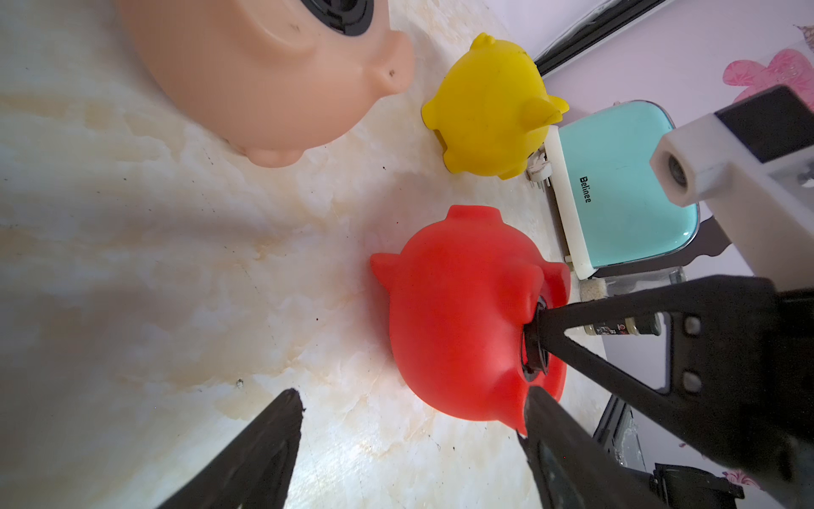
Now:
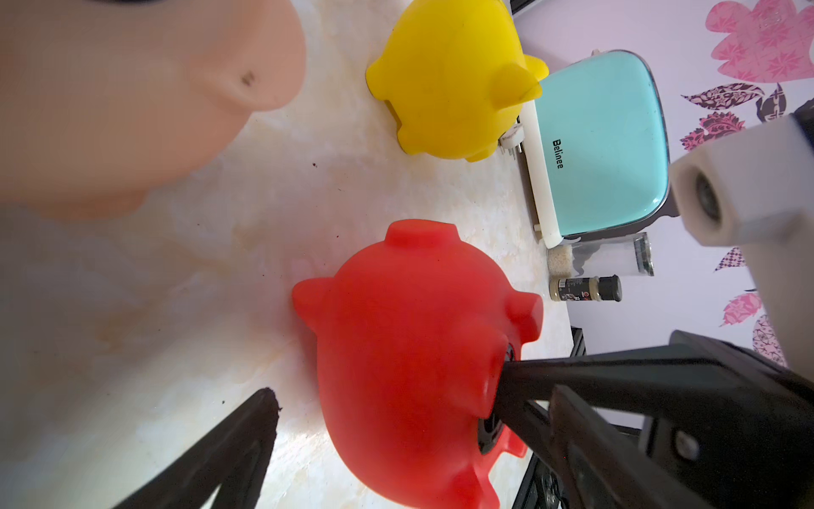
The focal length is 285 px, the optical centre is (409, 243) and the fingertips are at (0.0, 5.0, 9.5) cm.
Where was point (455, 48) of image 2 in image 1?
[492, 87]
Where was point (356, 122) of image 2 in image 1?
[413, 143]
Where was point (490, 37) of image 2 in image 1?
[519, 79]
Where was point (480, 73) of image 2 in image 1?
[511, 104]
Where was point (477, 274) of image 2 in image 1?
[517, 238]
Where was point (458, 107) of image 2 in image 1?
[494, 129]
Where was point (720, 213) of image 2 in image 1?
[685, 177]
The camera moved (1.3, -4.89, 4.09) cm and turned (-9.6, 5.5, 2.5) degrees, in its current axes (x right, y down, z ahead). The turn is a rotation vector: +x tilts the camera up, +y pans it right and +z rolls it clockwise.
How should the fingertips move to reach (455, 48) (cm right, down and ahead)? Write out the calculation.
In image 1: (492, 87)
Lens distortion: small, but non-square pixels can throw off triangulation
Estimated depth ≈ 18.3 cm
Right of the camera ≈ 2.9 cm
Down from the camera ≈ -11.7 cm
Offset = (right, down, depth) - fingertips = (2.9, -11.7, 18.3) - (0.0, 5.0, 9.5) = (2.9, -16.7, 8.8) cm
Is that point where the fingertips would close? no
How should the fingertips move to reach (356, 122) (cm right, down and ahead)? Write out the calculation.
In image 1: (413, 143)
Lens distortion: small
Corrected for the turn = (413, 143) rotated by (9.6, -5.5, -2.5) degrees = (379, 85)
Shift in y = 85 - 122 = -37 px
Pixels from centre = 85 - 243 = -158 px
Depth = (focal length · move down - pixels from centre · move ahead) / shift = (285 · (-4.89) - (-158) · 4.09) / (-37) = (-1393.65 - (-646.22)) / (-37) = -747.43 / (-37) = 20.2 cm
Right of the camera ≈ -3.7 cm
Down from the camera ≈ -8.0 cm
Offset = (right, down, depth) - fingertips = (-3.7, -8.0, 20.2) - (0.0, 5.0, 9.5) = (-3.7, -13.0, 10.7) cm
Is that point where the fingertips would close? no
